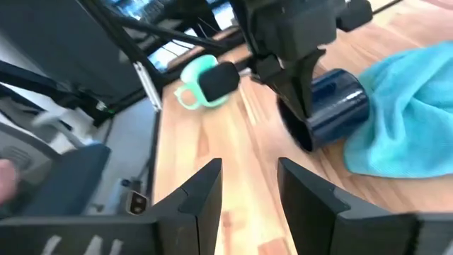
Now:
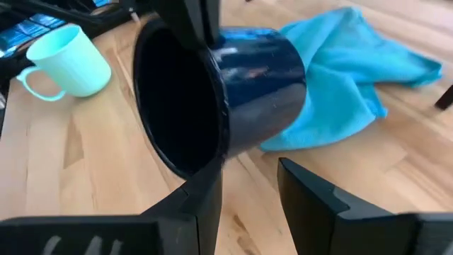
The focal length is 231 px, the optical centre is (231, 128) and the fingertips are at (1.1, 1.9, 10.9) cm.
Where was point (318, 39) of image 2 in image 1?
[425, 73]
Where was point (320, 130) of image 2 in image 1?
[411, 164]
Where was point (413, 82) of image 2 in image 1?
out of view
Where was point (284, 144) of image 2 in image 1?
[370, 170]
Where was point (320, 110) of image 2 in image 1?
[416, 145]
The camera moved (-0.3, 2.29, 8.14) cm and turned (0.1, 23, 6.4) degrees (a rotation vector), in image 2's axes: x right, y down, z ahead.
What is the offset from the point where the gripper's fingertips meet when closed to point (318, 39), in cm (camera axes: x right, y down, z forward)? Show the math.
Match in image 1: (425, 73)
Lens distortion: small
With the camera's turn undone = (425, 73) rotated by (-0.1, -23, -6.4) degrees = (296, 72)
Parallax in y = 72 - 39 = 33 px
Pixels from centre = 72 - 128 = -56 px
Depth = (focal length * move down - pixels from centre * move ahead) / parallax = (231 * 2.29 - (-56) * 8.14) / 33 = (528.99 - (-455.84)) / 33 = 984.83 / 33 = 29.8 cm
Right of the camera = (x - centre x) * depth / focal length = (318 - 231) * 29.8 / 231 = 11.2 cm
Down from the camera = (y - centre y) * depth / focal length = (39 - 128) * 29.8 / 231 = -11.5 cm
Offset = (right, down, depth) - fingertips = (11.2, -11.5, 29.8) - (1.1, 1.9, 10.9) = (10.1, -13.4, 18.9) cm
Is that point where the fingertips would close? no
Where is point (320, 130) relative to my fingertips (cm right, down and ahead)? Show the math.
Match in image 1: (411, 164)
Lens distortion: small, but there's too little parallax to triangulate reliably
Depth ~ 24.7 cm
Right of the camera = (x - centre x) * depth / focal length = (320 - 231) * 24.7 / 231 = 9.5 cm
Down from the camera = (y - centre y) * depth / focal length = (130 - 128) * 24.7 / 231 = 0.2 cm
Offset = (right, down, depth) - fingertips = (9.5, 0.2, 24.7) - (1.1, 1.9, 10.9) = (8.4, -1.7, 13.8) cm
Is that point where the fingertips would close? no
